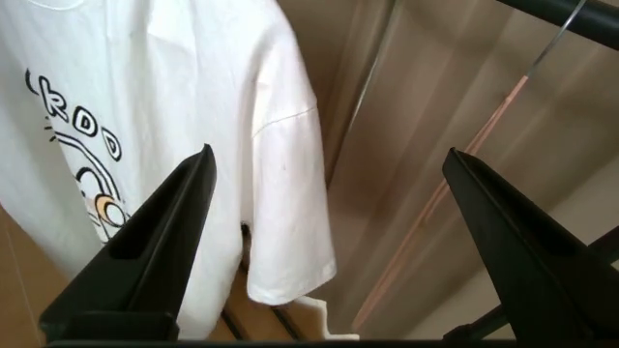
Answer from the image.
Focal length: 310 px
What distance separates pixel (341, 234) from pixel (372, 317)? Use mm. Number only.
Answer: 345
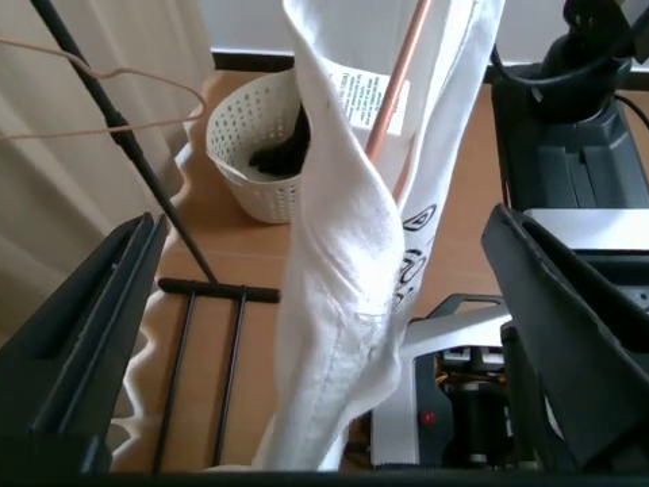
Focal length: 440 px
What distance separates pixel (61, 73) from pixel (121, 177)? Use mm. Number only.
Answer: 334
